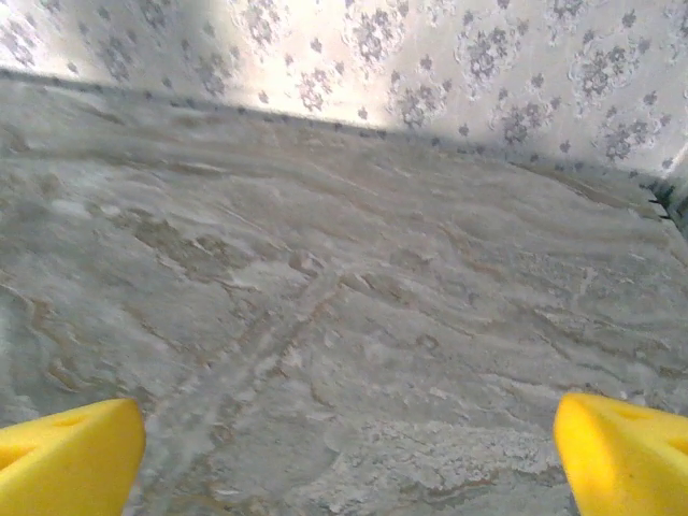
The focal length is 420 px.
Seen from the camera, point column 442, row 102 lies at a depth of 45.8 cm.
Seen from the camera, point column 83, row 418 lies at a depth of 8.1 cm.
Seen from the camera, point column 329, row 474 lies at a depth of 20.9 cm.
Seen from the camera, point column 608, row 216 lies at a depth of 40.4 cm.
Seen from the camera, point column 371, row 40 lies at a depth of 42.6 cm.
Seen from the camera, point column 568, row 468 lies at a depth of 9.1 cm.
